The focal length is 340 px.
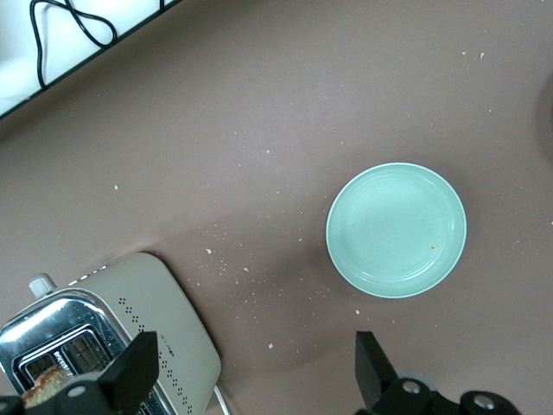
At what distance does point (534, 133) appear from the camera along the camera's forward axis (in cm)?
46.6

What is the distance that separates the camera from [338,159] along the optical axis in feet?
1.615

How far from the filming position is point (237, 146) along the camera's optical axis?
501mm

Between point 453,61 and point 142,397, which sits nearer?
point 142,397

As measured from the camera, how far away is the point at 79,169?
0.525m

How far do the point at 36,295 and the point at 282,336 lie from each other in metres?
0.347

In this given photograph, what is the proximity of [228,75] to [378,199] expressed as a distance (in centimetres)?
28.4

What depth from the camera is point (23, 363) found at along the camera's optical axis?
1.228 ft

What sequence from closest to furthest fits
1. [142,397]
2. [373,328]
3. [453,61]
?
1. [142,397]
2. [453,61]
3. [373,328]

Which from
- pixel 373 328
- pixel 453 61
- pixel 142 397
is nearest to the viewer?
pixel 142 397

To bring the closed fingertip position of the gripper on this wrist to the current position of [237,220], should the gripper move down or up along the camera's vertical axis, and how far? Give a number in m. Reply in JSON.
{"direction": "up", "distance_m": 0.049}

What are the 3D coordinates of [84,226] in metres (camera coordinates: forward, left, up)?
(0.538, 0.316, -0.025)

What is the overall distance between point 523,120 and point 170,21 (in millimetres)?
522

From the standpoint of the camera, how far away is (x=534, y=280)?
0.496 metres

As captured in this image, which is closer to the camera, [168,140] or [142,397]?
[142,397]

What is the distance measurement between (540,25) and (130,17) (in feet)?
1.870

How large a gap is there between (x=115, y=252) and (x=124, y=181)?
11.6 centimetres

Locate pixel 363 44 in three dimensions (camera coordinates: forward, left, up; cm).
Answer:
(46.7, -11.8, 23.4)

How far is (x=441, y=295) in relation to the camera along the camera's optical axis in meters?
0.510

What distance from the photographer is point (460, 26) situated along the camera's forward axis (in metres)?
0.454

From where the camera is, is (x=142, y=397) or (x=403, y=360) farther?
(x=403, y=360)

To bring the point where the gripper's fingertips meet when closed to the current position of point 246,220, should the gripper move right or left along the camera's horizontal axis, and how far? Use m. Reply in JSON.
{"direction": "left", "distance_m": 0.040}

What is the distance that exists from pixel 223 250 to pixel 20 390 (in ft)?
0.954

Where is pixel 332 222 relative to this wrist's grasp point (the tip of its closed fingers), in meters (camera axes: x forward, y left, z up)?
(0.331, -0.088, 0.045)

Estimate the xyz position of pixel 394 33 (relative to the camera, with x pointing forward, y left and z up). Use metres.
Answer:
(0.462, -0.160, 0.247)

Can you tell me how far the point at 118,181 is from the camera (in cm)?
52.3

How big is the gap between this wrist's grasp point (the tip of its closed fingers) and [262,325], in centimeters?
39.5
